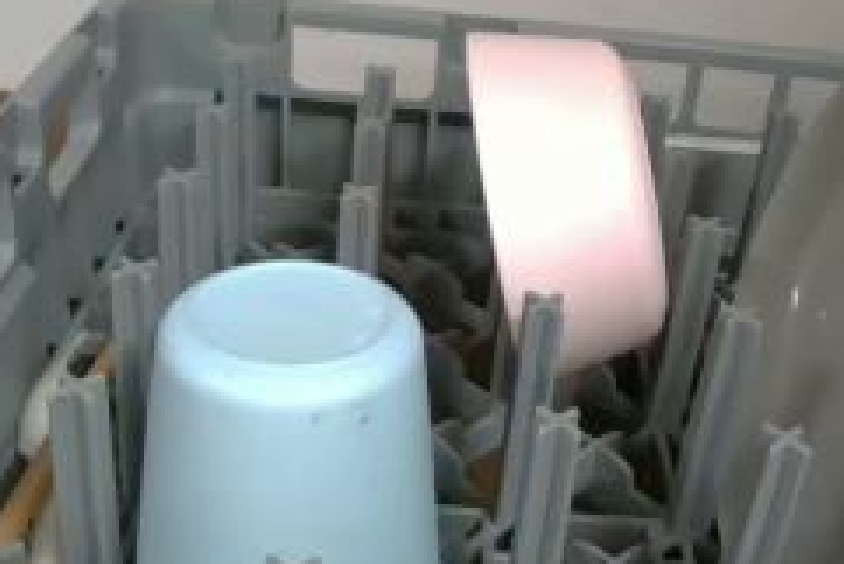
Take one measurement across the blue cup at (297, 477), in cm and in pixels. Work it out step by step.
Physical size: about 6.2 cm
Edge pixels: (144, 471), (431, 483)
Size in the image = sqrt((431 - 144)^2 + (483 - 471)^2) = 287 px
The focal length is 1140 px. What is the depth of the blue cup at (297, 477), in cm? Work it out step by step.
Distance = focal length * physical size / size in the image = 1140 * 6.2 / 287 = 24.6 cm
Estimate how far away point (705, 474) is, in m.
0.33
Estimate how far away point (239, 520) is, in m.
0.23
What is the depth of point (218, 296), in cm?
24.8
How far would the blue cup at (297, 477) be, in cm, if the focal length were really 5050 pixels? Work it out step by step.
Distance = focal length * physical size / size in the image = 5050 * 6.2 / 287 = 109.1 cm
